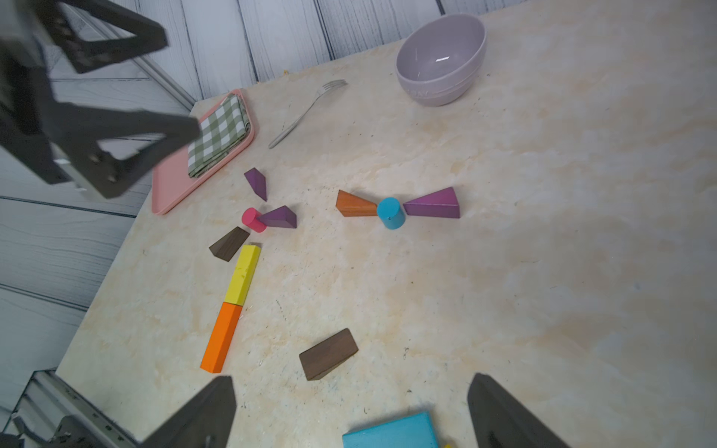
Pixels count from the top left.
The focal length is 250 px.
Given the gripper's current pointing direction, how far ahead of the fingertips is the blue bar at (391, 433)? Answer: 3 inches.
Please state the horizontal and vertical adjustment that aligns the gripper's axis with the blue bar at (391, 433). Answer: Right by 1 inch and down by 7 inches.
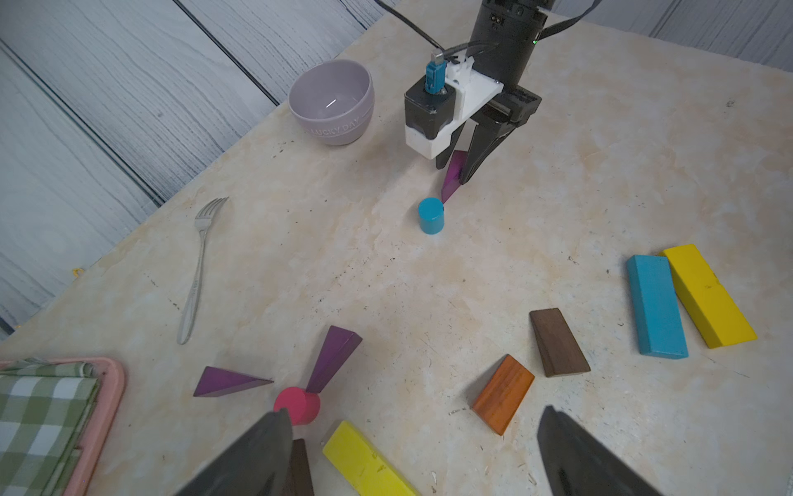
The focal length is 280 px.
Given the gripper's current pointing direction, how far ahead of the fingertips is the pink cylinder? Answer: 4 inches.
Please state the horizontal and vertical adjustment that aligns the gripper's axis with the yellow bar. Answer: Left by 1 inch and down by 6 inches.
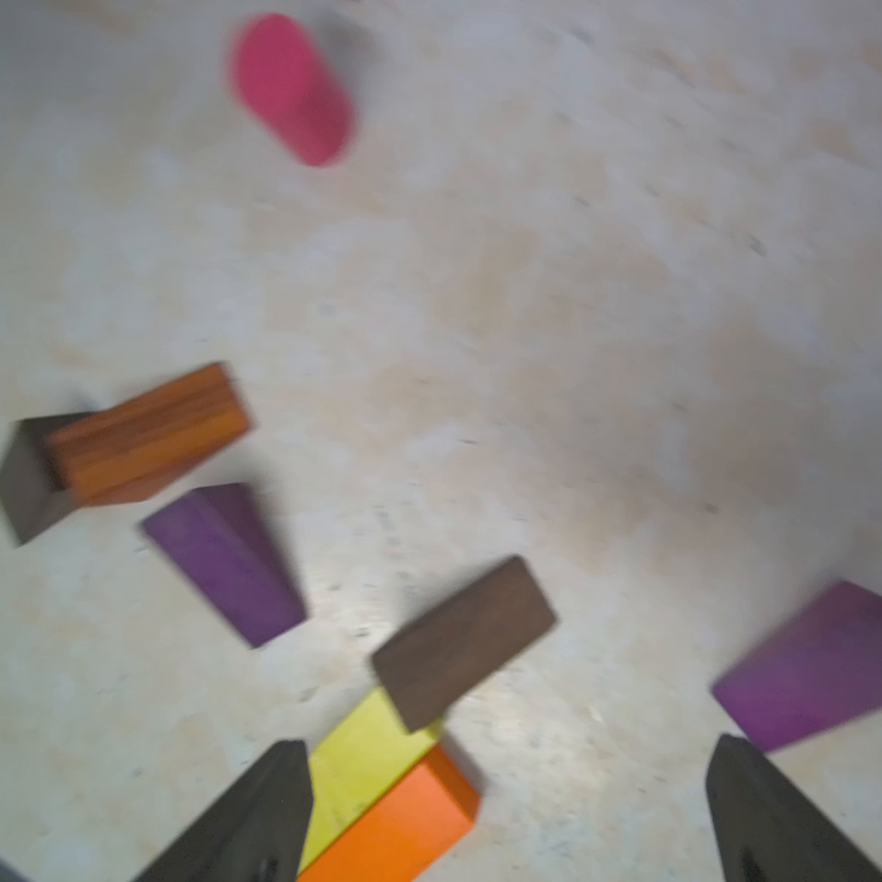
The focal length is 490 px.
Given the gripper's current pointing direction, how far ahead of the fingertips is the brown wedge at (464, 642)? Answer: 3 inches.
